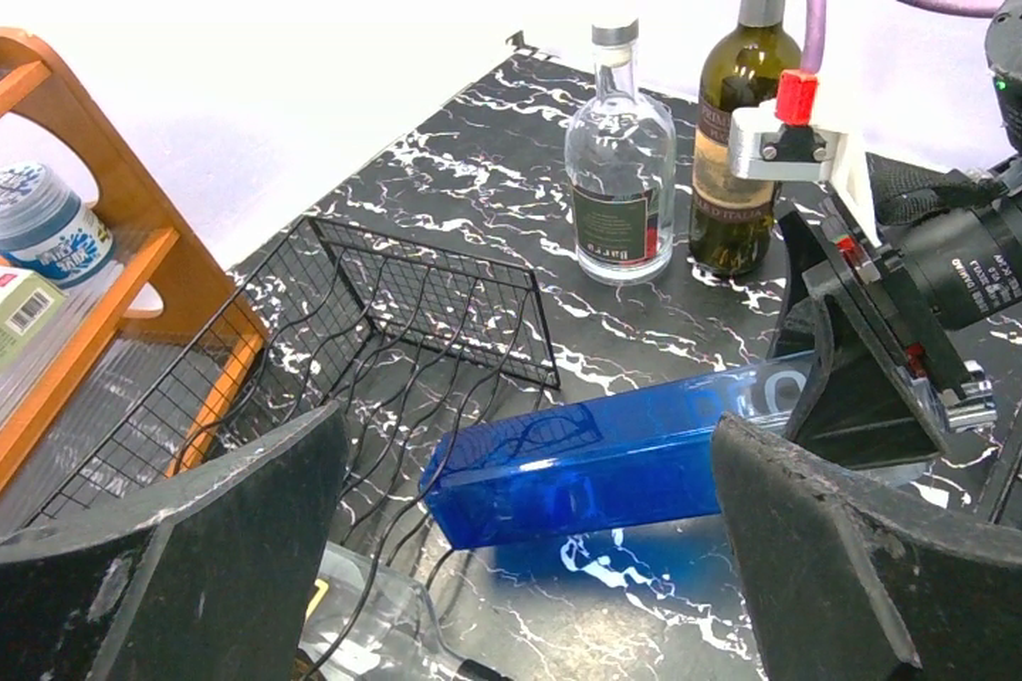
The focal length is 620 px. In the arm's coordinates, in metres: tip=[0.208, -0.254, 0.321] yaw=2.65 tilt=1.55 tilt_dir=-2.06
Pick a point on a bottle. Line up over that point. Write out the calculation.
Bottle: at (611, 454)
Going straight down, the gripper lands at: (586, 672)
Error right in the image ≈ 0.024 m
Error up in the image ≈ 0.082 m
Image right, in the arm's axes = (cos(yaw), sin(yaw)) = (cos(2.65), sin(2.65)) = (-0.882, 0.472)
Image up, in the arm's axes = (-sin(yaw), cos(yaw)) = (-0.472, -0.882)
Move = error right * image right + error up * image up = 0.024 * (-0.882, 0.472) + 0.082 * (-0.472, -0.882) = (-0.060, -0.061) m
New position = tip + move = (0.208, -0.254) + (-0.060, -0.061) = (0.148, -0.315) m
Distance to move = sqrt((-0.060)^2 + (-0.061)^2) = 0.086 m
Lined up to begin with (within 0.02 m)? 0.086 >= 0.02, so no
